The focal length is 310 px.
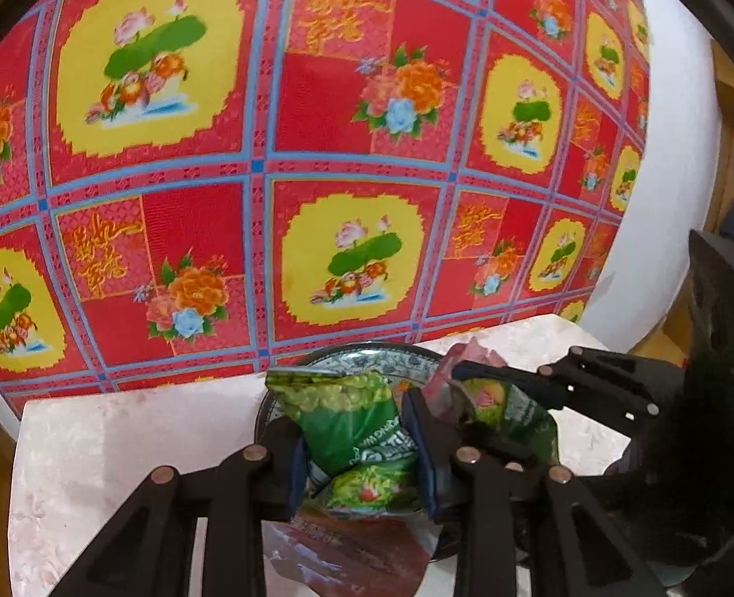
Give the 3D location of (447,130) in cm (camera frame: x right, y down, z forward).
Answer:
(6.1, -12.7, 20.4)

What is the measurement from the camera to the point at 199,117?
0.134m

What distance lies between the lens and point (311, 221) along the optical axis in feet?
0.668

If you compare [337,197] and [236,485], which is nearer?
[236,485]

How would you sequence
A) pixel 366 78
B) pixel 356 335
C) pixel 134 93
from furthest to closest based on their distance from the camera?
pixel 356 335 → pixel 366 78 → pixel 134 93

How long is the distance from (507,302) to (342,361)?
0.761ft

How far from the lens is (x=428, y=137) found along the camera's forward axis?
20.1 cm

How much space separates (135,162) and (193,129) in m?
0.040

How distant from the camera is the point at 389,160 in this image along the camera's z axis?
20.1 centimetres

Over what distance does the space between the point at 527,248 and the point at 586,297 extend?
29.5cm

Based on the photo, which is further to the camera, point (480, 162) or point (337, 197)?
point (480, 162)

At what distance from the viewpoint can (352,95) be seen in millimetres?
165

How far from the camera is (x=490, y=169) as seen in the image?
23.9 centimetres

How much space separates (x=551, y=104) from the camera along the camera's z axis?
8.74 inches

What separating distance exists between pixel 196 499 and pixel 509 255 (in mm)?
338

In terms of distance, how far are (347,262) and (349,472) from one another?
17.2cm

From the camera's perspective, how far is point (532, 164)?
25.5 cm

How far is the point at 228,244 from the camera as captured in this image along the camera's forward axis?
0.186m

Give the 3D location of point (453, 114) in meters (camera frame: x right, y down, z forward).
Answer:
(0.066, -0.139, 0.198)

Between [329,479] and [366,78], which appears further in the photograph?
[366,78]

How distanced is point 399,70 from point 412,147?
5.7 cm

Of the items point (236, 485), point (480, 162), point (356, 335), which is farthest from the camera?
point (356, 335)

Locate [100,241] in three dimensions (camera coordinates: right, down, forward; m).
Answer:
(-0.167, -0.039, 0.140)
